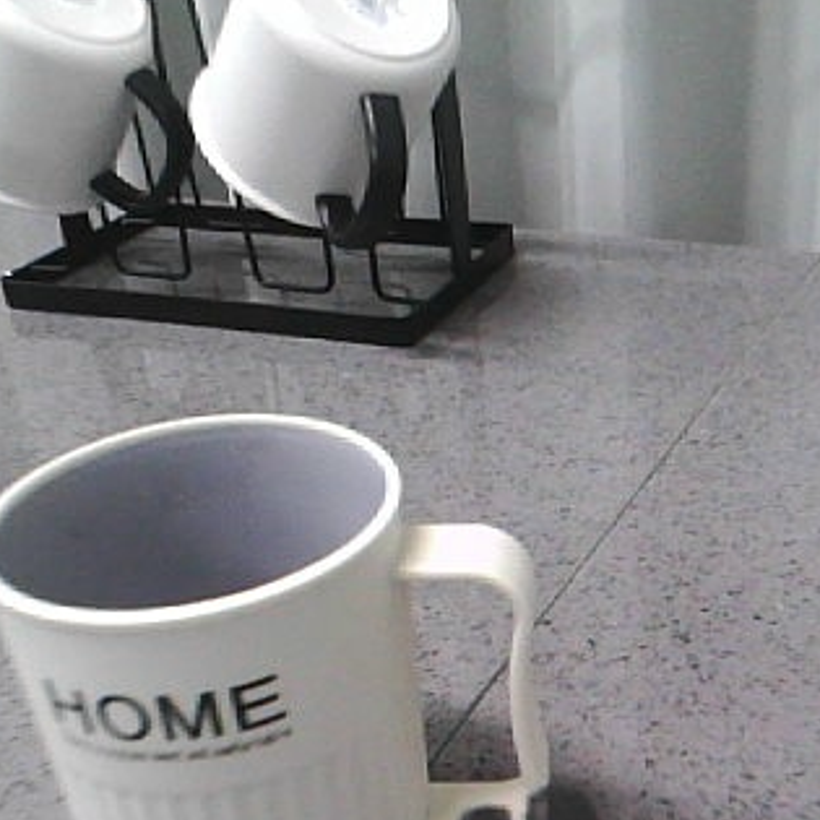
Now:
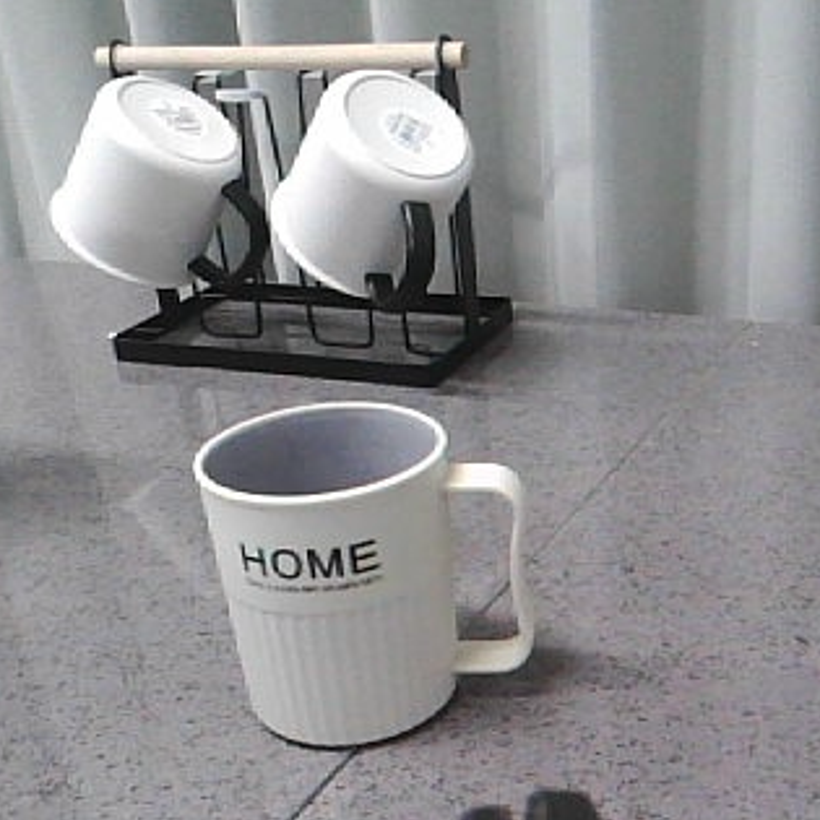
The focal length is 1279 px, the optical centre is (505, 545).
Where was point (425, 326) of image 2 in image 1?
[403, 261]
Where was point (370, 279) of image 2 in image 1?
[323, 203]
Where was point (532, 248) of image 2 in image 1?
[542, 159]
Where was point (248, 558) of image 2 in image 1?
[62, 704]
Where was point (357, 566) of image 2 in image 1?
[246, 718]
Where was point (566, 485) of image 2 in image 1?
[588, 496]
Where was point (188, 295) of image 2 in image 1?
[103, 221]
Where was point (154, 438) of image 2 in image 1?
[37, 420]
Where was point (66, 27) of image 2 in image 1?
out of view
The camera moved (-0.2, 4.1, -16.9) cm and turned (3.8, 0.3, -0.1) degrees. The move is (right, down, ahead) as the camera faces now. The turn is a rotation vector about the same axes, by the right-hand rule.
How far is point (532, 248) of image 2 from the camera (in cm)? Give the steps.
Same point in image 1: (542, 159)
Lens distortion: small
Corrected for the turn = (542, 159) rotated by (-3.8, -0.3, 0.1) degrees = (535, 250)
Parallax in x = 535 − 532 = 3 px, too small to triangulate
Depth by eye ≈ 88.7 cm
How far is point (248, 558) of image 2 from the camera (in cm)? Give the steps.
Same point in image 1: (62, 704)
Lens distortion: small
Corrected for the turn = (62, 704) rotated by (-3.8, -0.3, 0.1) degrees = (49, 791)
Parallax in y = 791 − 558 = 233 px
Pixels from centre = 791 − 545 = 246 px
Depth = (focal length × move down − pixels from centre × move ahead) / parallax = (1279 × 4.1 − 246 × (-16.9)) / 233 = (5243.9 − (-4157.4)) / 233 = 9401.3 / 233 = 40.3 cm
